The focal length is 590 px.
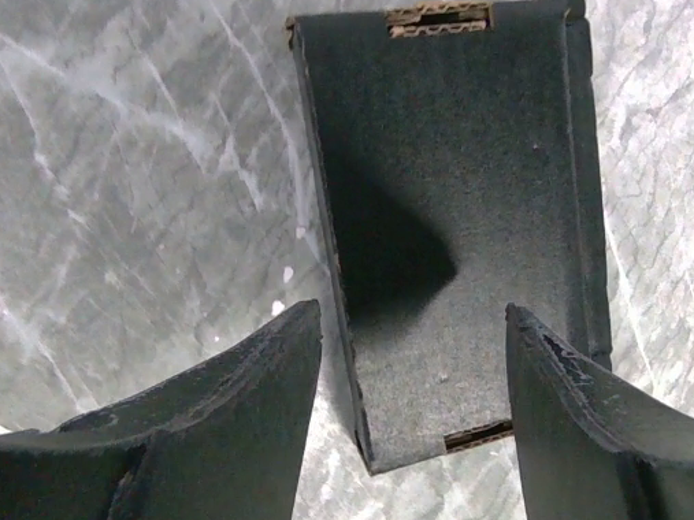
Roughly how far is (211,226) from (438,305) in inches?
2.74

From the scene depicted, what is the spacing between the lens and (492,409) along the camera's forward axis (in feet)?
0.59

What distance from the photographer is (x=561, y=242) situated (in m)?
0.18

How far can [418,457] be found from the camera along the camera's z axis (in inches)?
7.13

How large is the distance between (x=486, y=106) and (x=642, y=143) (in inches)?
3.77

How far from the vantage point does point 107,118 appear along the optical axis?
0.17 meters

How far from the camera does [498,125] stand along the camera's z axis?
0.16 meters

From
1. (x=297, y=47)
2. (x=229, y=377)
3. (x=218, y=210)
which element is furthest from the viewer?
(x=218, y=210)

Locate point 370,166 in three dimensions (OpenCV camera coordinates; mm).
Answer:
(7, -25, 159)

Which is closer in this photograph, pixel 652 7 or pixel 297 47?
pixel 297 47

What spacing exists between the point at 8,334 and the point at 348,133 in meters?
0.10

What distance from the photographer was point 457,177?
6.48 inches

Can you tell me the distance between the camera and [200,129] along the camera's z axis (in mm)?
173

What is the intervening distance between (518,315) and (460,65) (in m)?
0.07

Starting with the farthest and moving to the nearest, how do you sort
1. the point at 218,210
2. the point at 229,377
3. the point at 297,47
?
the point at 218,210 → the point at 297,47 → the point at 229,377

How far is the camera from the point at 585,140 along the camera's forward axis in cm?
20.2

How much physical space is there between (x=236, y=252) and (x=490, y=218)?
0.08 metres

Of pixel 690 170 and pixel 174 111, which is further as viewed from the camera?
pixel 690 170

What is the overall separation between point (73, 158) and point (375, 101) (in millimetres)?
81

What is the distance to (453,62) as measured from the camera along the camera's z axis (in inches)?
6.24

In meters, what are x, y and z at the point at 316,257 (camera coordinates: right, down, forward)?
(-0.009, -0.001, 0.189)

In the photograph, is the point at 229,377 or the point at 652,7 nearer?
the point at 229,377

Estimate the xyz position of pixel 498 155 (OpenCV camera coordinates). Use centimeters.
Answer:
(4.4, -3.0, 16.6)
